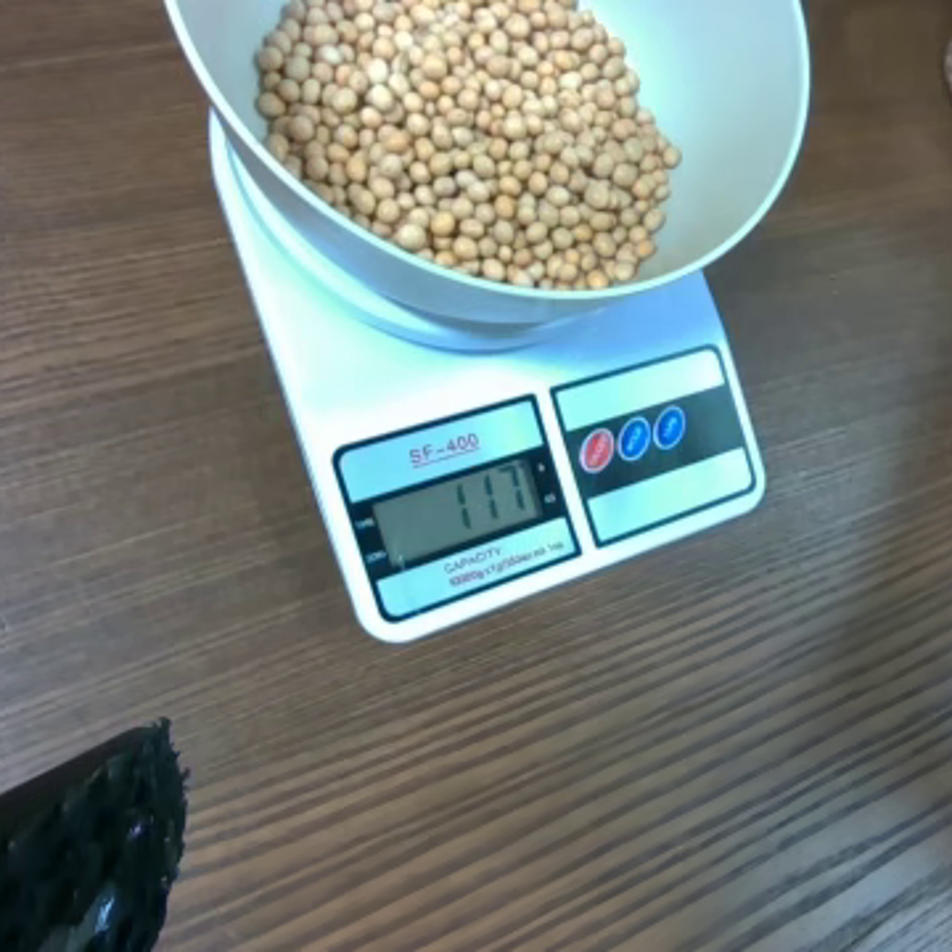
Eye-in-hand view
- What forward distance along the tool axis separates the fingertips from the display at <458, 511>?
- Estimated 16.6 cm.
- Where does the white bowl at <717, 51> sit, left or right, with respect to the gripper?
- Right!
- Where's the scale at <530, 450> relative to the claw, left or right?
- Confirmed: left.
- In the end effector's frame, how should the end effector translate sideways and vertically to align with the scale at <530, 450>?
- Move the gripper 2.3 cm left and 4.3 cm down.
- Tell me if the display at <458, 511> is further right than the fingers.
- no
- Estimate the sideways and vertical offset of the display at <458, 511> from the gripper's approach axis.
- Go 4.4 cm left and 5.6 cm down.
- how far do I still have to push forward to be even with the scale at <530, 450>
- Estimated 18.4 cm.
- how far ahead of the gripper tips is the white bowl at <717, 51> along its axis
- Close to 22.5 cm.
